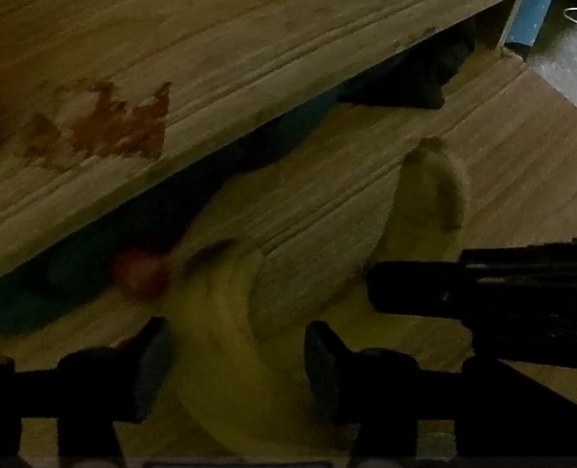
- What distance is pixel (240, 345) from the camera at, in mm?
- The camera sees pixel (240, 345) at a depth of 142 mm.
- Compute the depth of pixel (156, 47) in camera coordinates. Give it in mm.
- The z-distance from the camera to pixel (156, 47) is 207 mm.
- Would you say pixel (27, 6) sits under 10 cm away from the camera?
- nope
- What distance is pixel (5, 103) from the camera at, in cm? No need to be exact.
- Pixel (5, 103) lies at roughly 18 cm from the camera.
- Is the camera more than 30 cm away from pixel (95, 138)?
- nope
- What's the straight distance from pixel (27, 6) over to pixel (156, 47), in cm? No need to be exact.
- A straight line from pixel (27, 6) to pixel (156, 47) would be 7 cm long.
